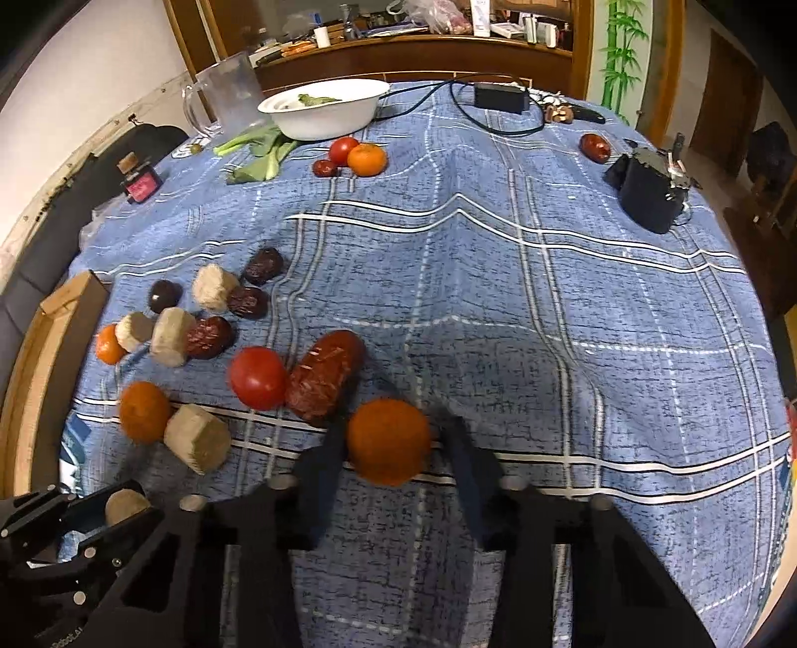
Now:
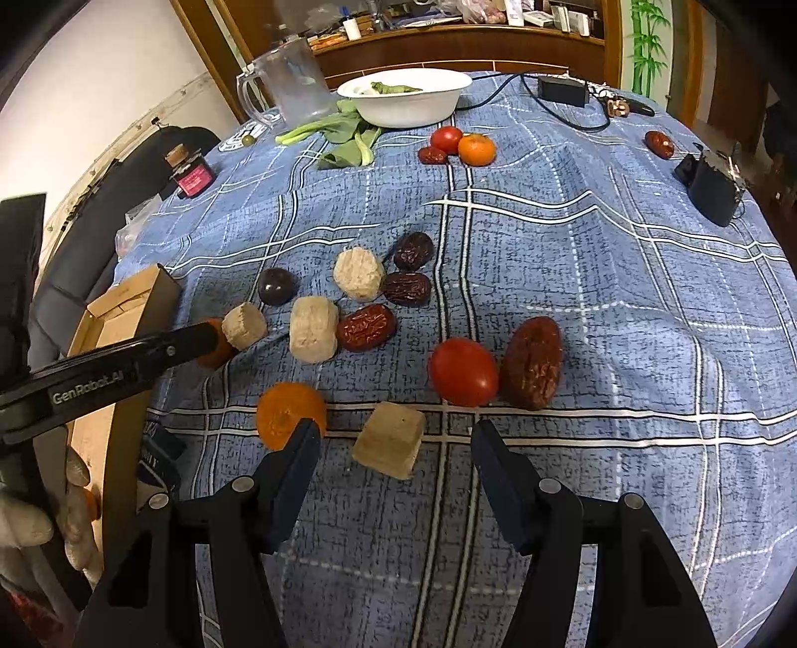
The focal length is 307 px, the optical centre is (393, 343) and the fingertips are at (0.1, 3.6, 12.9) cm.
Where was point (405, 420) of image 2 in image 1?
[194, 421]
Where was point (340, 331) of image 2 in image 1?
[185, 339]
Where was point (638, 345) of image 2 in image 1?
[473, 367]
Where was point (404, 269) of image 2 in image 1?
[251, 283]
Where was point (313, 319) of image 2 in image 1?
[167, 329]
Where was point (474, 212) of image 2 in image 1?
[327, 225]
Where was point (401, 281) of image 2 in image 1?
[238, 296]
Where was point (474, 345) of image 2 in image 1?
[275, 356]
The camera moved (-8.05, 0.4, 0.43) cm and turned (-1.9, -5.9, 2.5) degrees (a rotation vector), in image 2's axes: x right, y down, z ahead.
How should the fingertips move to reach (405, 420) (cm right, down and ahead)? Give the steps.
Match in image 1: (194, 421)
Lens distortion: too large to triangulate
Depth by eye ~ 12.0 cm
Right of the camera = (x - centre x) * depth / focal length = (405 - 393) * 12.0 / 307 = 0.5 cm
Down from the camera = (y - centre y) * depth / focal length = (420 - 343) * 12.0 / 307 = 3.0 cm
From the fingertips = (right, down, depth) - fingertips = (0.5, 3.0, 12.0) - (0.1, 3.6, 12.9) = (0.4, -0.6, -0.9) cm
Is that point where the fingertips would close? yes
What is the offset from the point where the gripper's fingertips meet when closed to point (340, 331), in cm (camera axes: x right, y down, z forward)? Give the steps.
Match in image 1: (185, 339)
Lens distortion: too large to triangulate
Depth by eye ~ 16.2 cm
Right of the camera = (x - centre x) * depth / focal length = (340 - 393) * 16.2 / 307 = -2.8 cm
Down from the camera = (y - centre y) * depth / focal length = (331 - 343) * 16.2 / 307 = -0.6 cm
From the fingertips = (right, down, depth) - fingertips = (-2.8, -0.6, 16.2) - (0.1, 3.6, 12.9) = (-2.9, -4.2, 3.3) cm
Is that point where the fingertips would close? no
